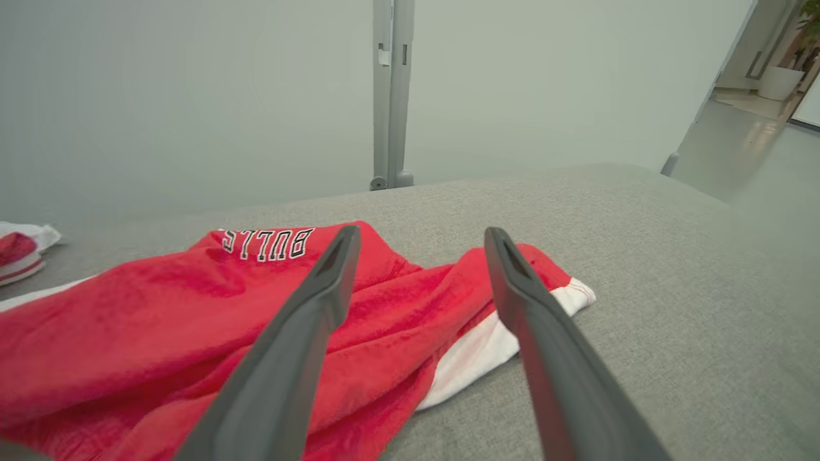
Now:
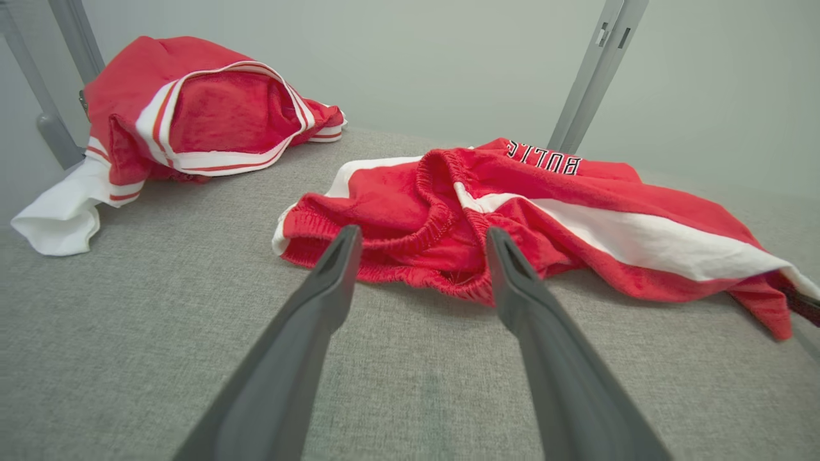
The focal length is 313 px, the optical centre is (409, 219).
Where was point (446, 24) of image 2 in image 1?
[213, 72]
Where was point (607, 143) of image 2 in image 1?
[428, 152]
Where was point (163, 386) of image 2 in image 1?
out of view
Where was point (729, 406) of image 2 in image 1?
out of view
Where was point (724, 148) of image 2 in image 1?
[525, 131]
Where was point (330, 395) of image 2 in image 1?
out of view
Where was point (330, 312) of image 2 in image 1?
on the gripper
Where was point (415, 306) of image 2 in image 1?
out of view
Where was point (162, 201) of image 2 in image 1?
out of view
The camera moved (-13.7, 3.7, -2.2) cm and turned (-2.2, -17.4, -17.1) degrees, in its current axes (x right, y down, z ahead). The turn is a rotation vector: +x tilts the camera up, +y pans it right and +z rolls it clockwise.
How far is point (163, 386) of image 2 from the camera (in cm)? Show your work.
Match in image 1: out of view, so can't triangulate
Estimated depth ~ 13.7 cm
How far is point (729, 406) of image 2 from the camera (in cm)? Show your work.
Match in image 1: out of view, so can't triangulate
Estimated depth ~ 15.5 cm
